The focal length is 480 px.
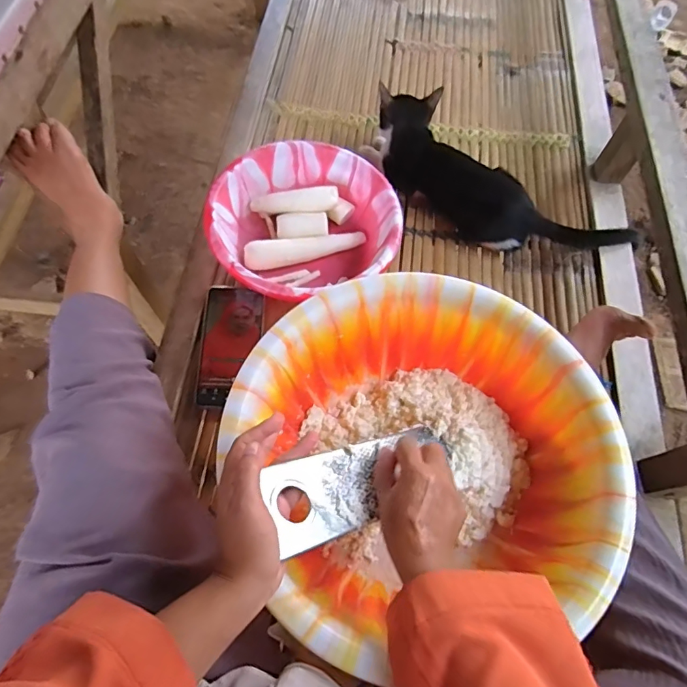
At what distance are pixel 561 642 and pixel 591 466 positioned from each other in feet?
0.59

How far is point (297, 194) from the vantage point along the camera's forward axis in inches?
27.25

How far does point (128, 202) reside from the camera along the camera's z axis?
132.1 centimetres

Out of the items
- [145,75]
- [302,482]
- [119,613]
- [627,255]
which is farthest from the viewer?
[145,75]

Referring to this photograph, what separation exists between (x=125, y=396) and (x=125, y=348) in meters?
0.08

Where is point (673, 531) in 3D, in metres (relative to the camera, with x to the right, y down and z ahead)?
(0.380, 0.216, 0.552)

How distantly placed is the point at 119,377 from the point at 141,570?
0.713 ft

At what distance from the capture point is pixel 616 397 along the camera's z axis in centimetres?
61.7

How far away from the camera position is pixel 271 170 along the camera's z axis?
70.6 centimetres

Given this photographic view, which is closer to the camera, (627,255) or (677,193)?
(677,193)

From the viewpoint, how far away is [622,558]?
1.399ft

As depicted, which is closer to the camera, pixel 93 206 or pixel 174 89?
pixel 93 206

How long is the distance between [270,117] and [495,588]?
0.77m

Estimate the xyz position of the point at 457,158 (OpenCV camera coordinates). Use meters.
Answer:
(0.172, -0.280, 0.726)

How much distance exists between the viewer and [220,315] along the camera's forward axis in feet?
2.12

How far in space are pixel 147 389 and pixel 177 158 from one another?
1.20 metres

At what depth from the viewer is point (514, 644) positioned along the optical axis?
0.34m

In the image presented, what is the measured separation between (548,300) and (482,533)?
1.145 ft

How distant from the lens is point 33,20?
1.882 feet

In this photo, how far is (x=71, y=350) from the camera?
1.802 feet

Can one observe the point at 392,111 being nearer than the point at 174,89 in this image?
Yes

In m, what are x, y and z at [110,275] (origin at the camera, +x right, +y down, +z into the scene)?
(-0.316, -0.092, 0.648)

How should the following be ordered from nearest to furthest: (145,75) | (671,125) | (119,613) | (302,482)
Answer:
(119,613) → (302,482) → (671,125) → (145,75)
